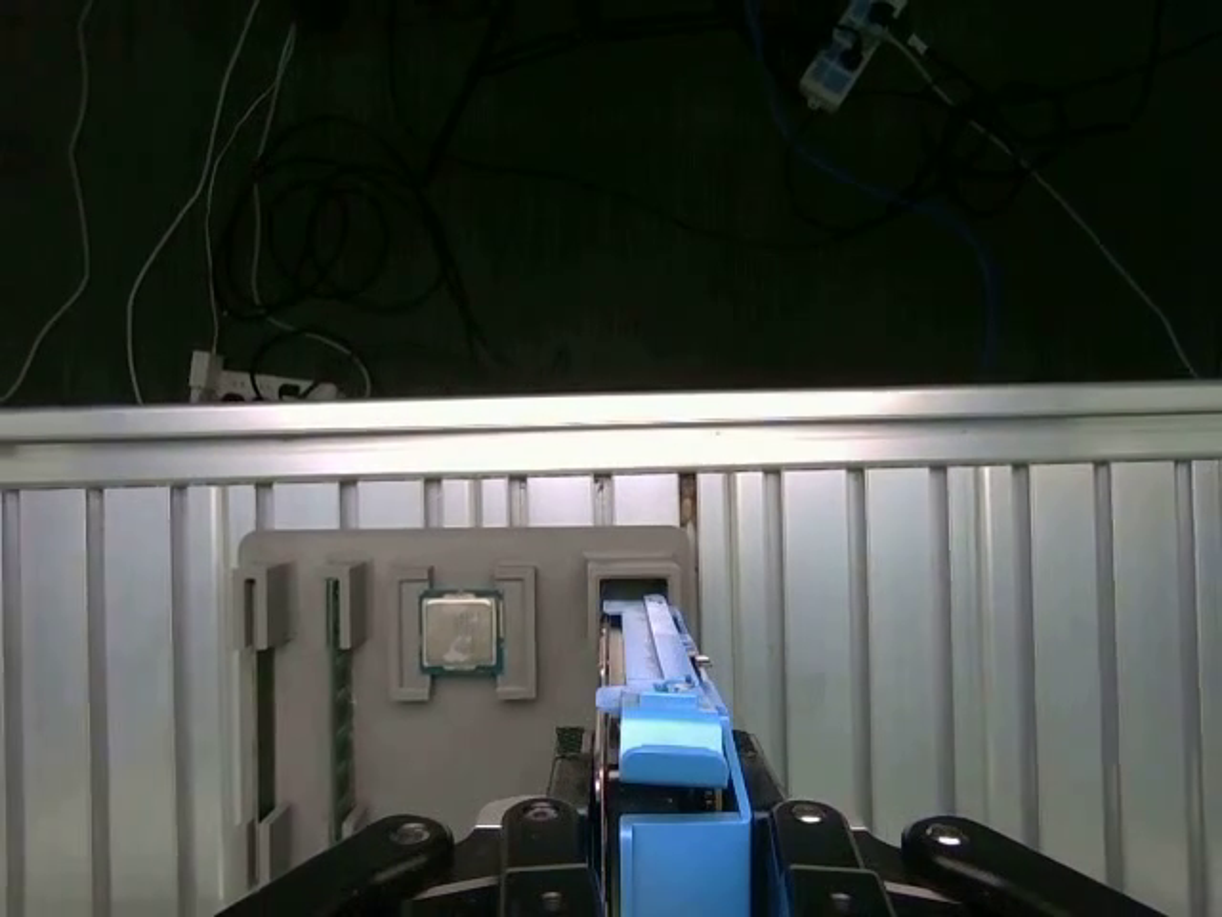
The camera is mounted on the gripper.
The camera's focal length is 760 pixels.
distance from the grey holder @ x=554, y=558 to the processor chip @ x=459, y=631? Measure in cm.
5 centimeters
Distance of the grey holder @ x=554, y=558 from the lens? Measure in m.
0.35 meters
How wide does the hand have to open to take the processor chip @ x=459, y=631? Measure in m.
0.04 meters
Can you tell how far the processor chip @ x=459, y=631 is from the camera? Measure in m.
0.33 meters
